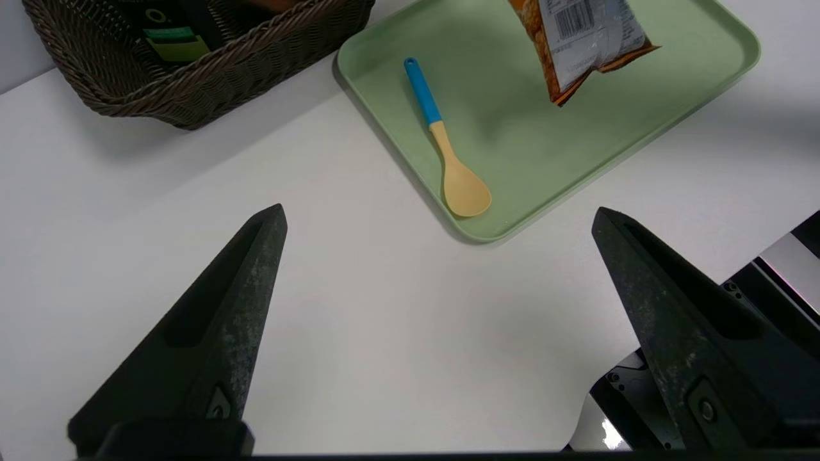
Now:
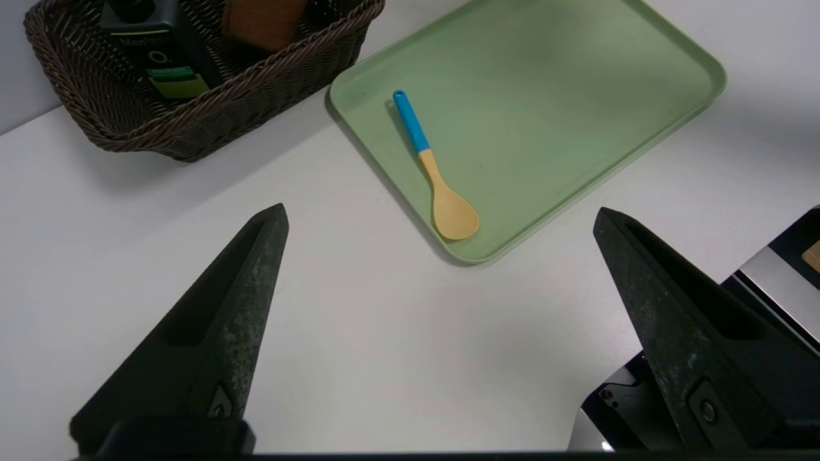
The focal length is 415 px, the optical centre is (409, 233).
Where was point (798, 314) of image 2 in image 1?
[816, 302]
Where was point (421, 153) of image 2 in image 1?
[432, 126]
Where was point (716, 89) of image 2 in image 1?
[748, 63]
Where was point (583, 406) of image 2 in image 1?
[591, 391]
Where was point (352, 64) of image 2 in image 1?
[362, 28]
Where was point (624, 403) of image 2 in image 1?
[631, 387]
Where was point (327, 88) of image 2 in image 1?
[334, 54]
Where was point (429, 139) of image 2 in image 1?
[441, 110]
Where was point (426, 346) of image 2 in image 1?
[433, 325]
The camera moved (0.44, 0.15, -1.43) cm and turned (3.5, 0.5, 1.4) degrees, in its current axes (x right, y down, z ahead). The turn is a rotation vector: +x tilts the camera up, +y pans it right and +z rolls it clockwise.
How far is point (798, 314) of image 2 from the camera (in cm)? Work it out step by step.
Same point in image 1: (816, 302)
Lens distortion: small
With the camera's turn undone = (816, 302) rotated by (-3.5, -0.5, -1.4) degrees = (815, 318)
Shift in x = 815 - 798 = 17 px
Pixels from centre = 815 - 409 = 406 px
Depth = (focal length * move right - pixels from centre * move ahead) / shift = (415 * 0.44 - 406 * (-1.43)) / 17 = (182.6 - (-580.58)) / 17 = 763.18 / 17 = 44.9 cm
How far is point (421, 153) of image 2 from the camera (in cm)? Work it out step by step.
Same point in image 1: (432, 126)
Lens distortion: small
With the camera's turn undone = (432, 126) rotated by (-3.5, -0.5, -1.4) degrees = (426, 152)
Shift in x = 426 - 421 = 5 px, too small to triangulate
Depth by eye: about 42.2 cm
